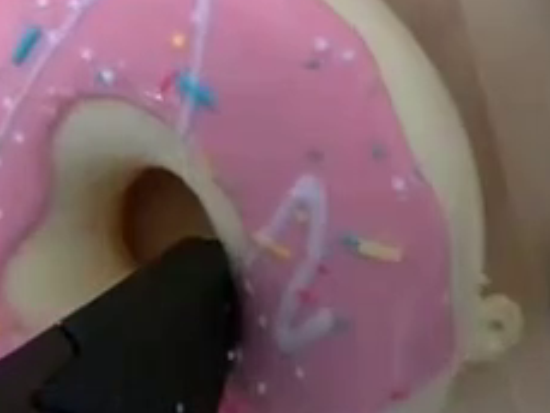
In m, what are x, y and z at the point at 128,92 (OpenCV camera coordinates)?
(-0.015, -0.012, 0.082)

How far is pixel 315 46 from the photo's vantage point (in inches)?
3.07

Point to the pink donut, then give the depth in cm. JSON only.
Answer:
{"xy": [166, 210], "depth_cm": 10.9}

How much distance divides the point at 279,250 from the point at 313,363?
0.53 inches

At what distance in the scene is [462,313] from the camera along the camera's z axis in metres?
0.09

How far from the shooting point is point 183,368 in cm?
8.2

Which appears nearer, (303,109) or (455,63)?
(303,109)

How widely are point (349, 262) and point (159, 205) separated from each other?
0.04 m

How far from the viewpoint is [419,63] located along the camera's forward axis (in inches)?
3.27

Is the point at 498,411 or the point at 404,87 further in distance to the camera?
the point at 498,411

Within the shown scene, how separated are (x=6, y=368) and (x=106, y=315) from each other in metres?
0.01

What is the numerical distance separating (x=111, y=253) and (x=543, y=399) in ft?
0.20

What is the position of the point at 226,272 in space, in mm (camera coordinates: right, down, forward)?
(-5, 7, 93)

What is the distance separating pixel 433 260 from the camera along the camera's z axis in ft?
0.27

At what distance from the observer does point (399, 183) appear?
0.08 m

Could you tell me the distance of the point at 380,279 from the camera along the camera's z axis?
3.25 inches

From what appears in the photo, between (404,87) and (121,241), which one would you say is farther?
(121,241)

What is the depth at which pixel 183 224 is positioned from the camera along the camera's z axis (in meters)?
0.11
